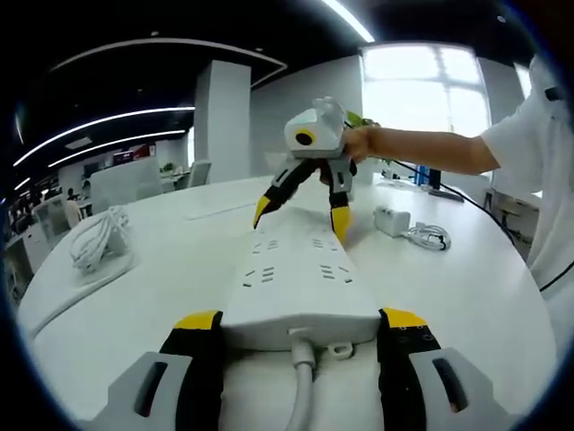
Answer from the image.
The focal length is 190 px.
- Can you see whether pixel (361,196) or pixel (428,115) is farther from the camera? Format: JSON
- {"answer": "pixel (428,115)"}
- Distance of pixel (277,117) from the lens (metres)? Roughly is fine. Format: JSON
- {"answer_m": 2.91}
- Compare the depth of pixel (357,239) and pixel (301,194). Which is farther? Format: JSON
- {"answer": "pixel (301,194)"}
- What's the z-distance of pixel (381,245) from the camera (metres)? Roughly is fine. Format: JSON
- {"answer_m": 0.22}
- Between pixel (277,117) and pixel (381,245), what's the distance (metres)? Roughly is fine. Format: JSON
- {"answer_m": 3.31}
